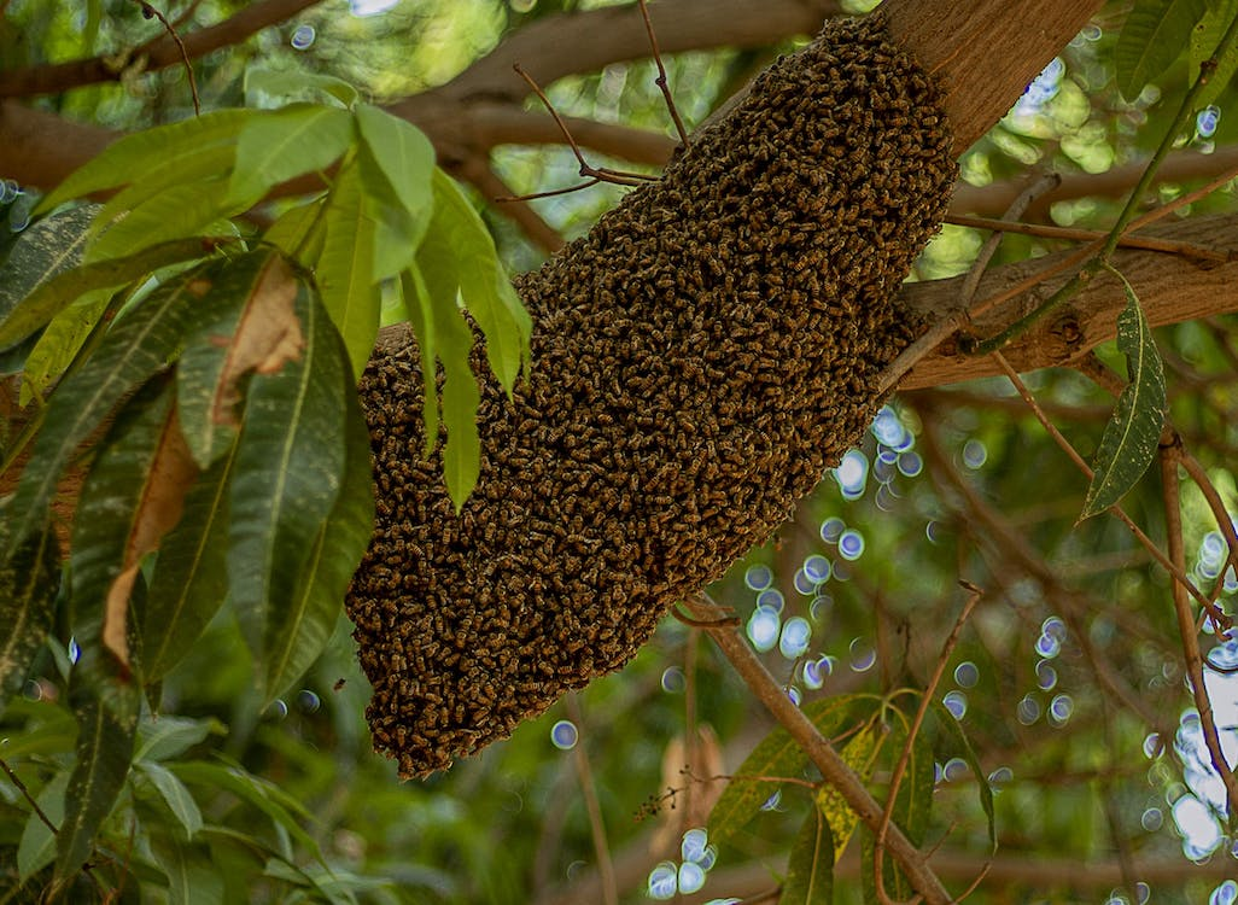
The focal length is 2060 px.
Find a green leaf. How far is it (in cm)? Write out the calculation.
Pixel: (284, 477)
Edge pixels: (261, 673), (317, 302)
Size in pixels = √((317 - 261)² + (673 - 302)²) = 375 px
Actual size ≈ 20.0 cm
Distance from the camera = focal length · actual size / size in pixels = 2060 · 20.0 / 375 = 109.9 cm
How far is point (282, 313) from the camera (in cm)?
114.9
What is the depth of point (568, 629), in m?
1.385
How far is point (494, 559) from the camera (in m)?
1.393
